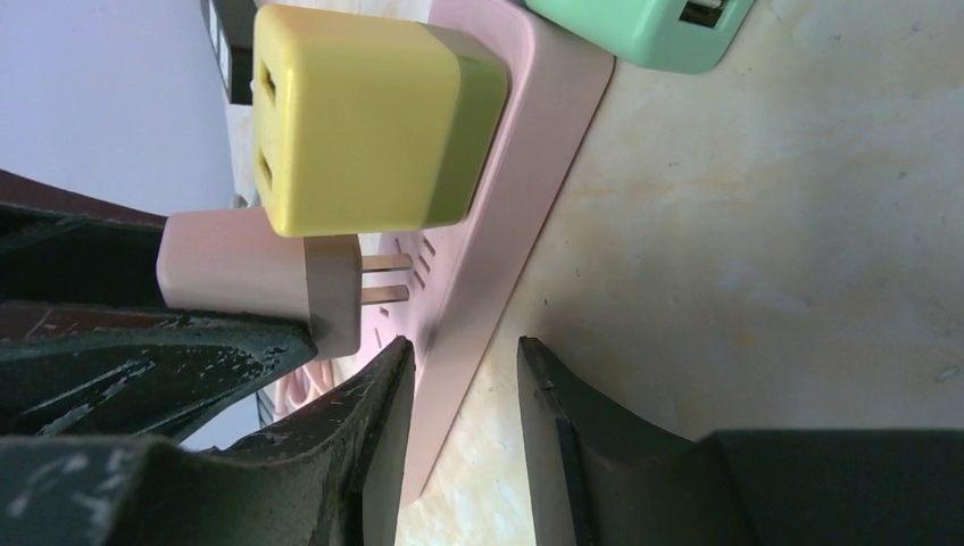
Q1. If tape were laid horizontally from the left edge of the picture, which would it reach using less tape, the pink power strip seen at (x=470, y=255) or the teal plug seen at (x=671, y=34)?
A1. The pink power strip

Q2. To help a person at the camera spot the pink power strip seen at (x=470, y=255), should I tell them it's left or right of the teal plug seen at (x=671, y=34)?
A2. Left

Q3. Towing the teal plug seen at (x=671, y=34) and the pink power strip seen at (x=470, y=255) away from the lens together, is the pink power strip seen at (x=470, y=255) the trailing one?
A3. No

